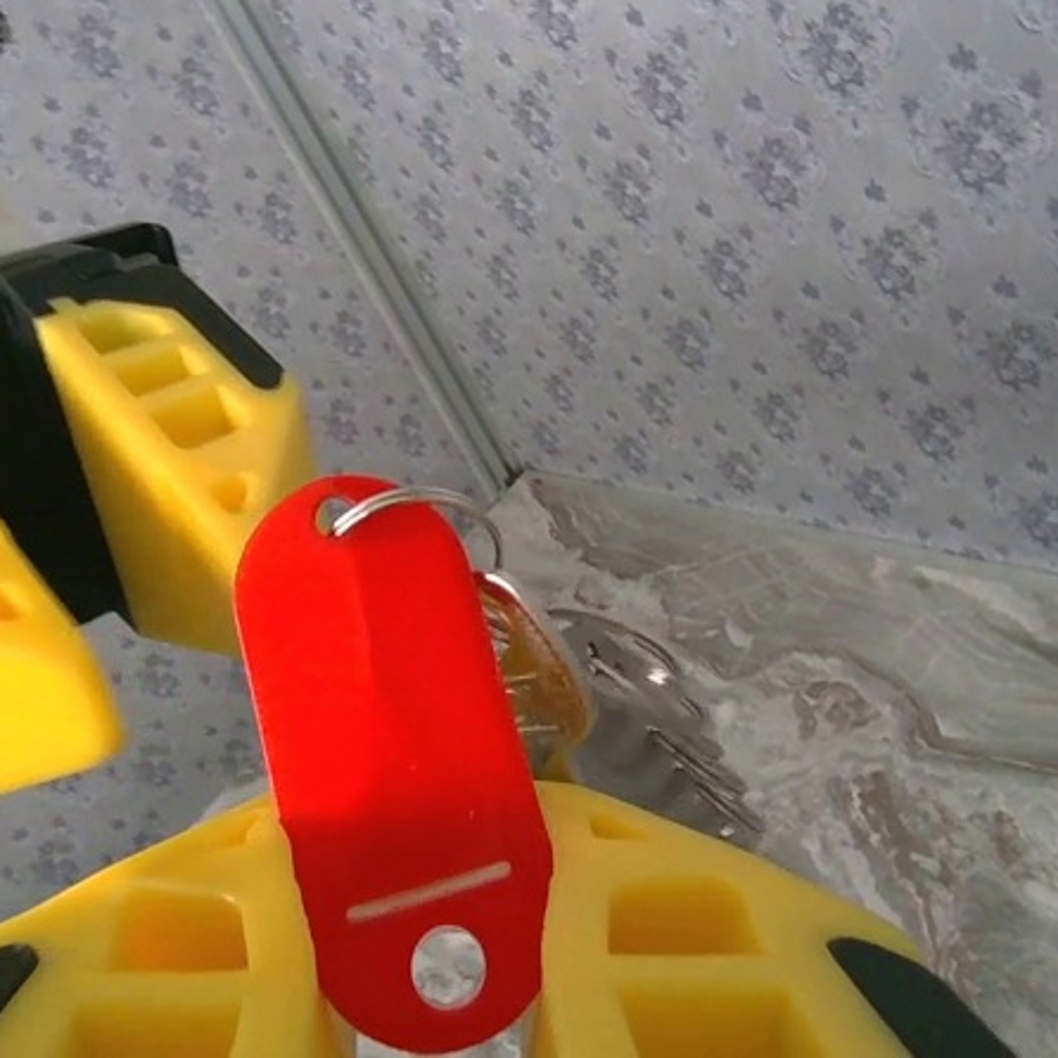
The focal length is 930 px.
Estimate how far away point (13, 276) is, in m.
0.149
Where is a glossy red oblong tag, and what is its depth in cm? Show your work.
Position in the image: (392, 743)
Edge pixels: (273, 792), (518, 734)
Apparent size = √((518 − 273)² + (792 − 734)²) = 252 px
Actual size ≈ 2.2 cm
Distance from the camera = focal length × actual size ÷ apparent size = 930 × 2.2 ÷ 252 = 8.1 cm
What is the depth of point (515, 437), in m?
1.001
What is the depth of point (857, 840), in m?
0.528
